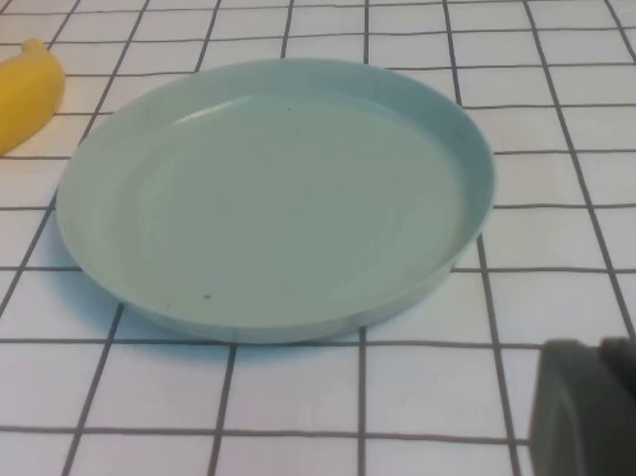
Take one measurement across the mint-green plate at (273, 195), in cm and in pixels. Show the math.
Real size ~ 19.5 cm
Opposite edges: (56, 200), (492, 200)
Size in pixels = 492 - 56 = 436 px
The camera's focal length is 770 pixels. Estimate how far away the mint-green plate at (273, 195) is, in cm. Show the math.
Distance = focal length * real size / size in pixels = 770 * 19.5 / 436 = 34.4 cm
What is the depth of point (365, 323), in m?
0.302
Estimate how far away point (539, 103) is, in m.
0.426
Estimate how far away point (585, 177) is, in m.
0.376
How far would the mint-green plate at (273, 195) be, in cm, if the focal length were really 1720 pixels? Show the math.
Distance = focal length * real size / size in pixels = 1720 * 19.5 / 436 = 76.9 cm
